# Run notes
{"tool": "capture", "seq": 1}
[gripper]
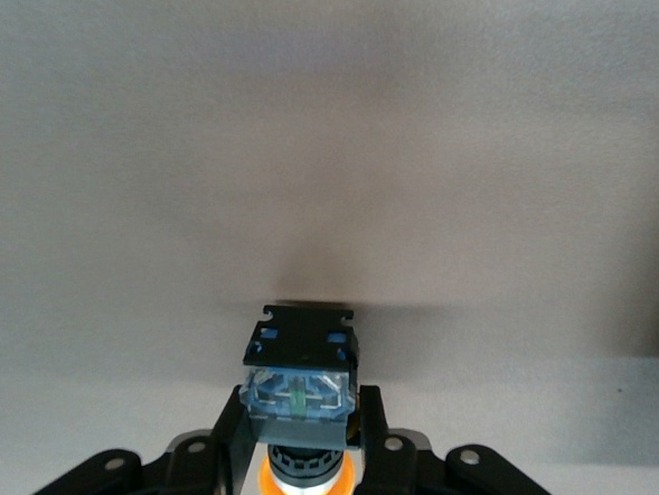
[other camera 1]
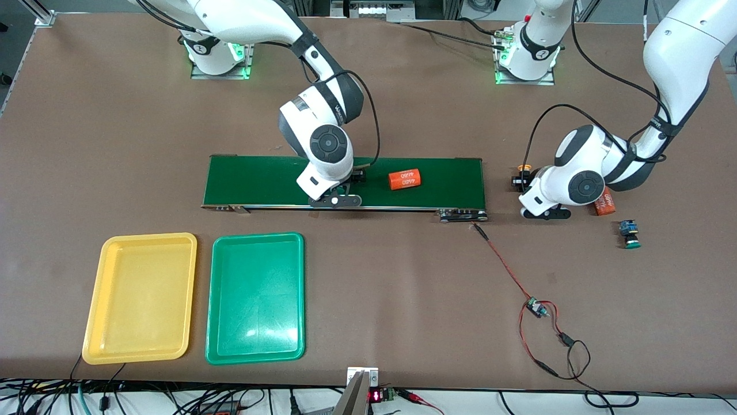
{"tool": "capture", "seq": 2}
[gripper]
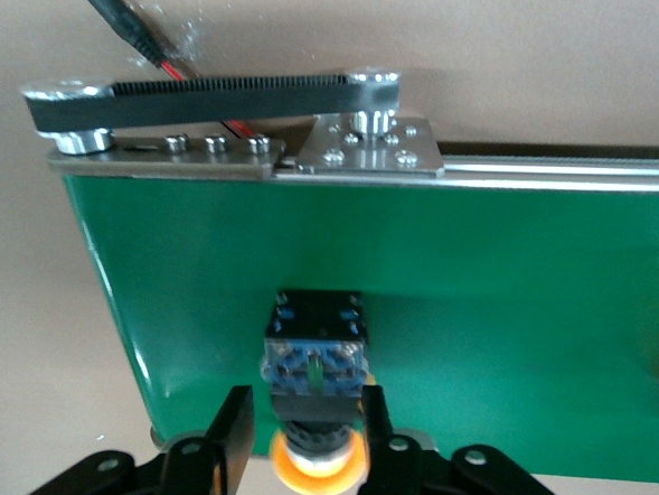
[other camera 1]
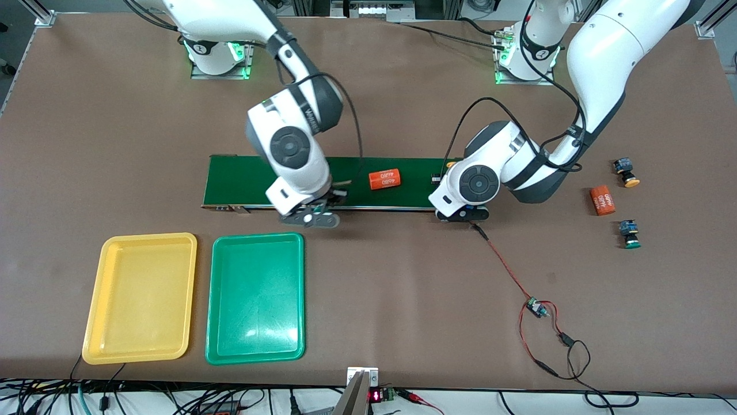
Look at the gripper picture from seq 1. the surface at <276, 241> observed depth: 144 millimeters
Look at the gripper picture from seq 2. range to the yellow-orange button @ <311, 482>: 162 millimeters
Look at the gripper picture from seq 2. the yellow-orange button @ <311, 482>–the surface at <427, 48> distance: 178 millimeters
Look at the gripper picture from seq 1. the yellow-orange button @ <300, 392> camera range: 131 millimeters
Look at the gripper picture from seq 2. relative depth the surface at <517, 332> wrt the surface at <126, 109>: 23 millimeters
